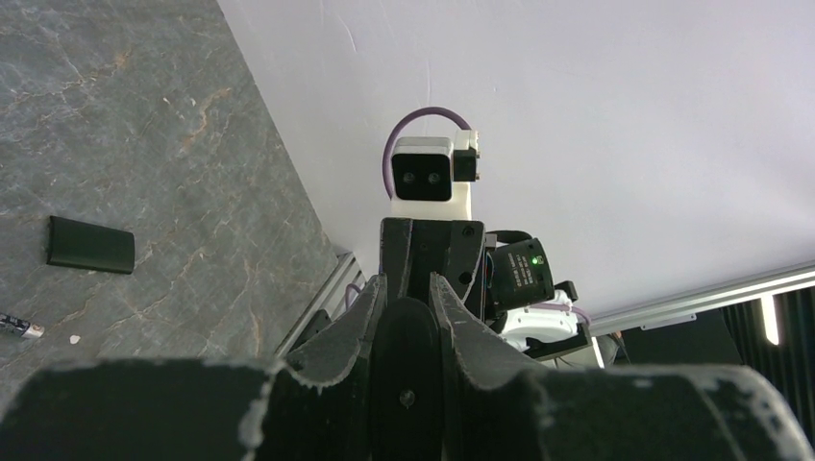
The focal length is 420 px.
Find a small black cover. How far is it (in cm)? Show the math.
Location: (91, 247)
Edges: (89, 268), (94, 224)
Apparent size = √((94 - 89)² + (268 - 224)²) = 44 px
True size ≈ 3.8 cm
Distance from the camera = focal length × true size / apparent size = 420 × 3.8 / 44 = 36.3 cm
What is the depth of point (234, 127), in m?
0.59
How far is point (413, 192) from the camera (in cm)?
28.7
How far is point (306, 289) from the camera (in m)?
0.64
